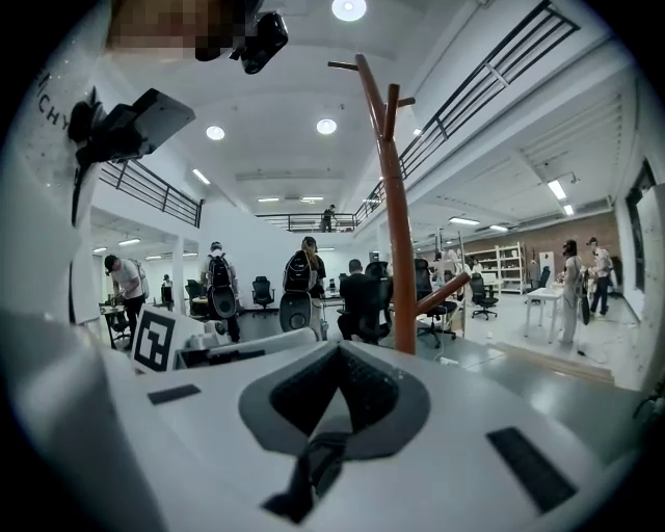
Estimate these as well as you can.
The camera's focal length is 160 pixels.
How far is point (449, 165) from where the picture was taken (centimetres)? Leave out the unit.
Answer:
183
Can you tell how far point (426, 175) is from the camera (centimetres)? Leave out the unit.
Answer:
233
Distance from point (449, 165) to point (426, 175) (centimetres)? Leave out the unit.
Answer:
52
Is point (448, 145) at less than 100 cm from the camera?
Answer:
No
